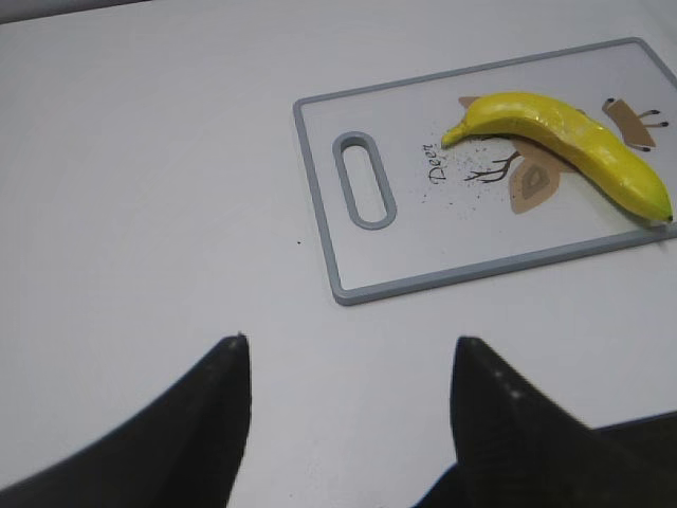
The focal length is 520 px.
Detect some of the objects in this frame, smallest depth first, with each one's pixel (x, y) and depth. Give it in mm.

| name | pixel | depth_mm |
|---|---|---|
| white cutting board | [475, 209] | 409 |
| yellow banana | [564, 129] | 412 |

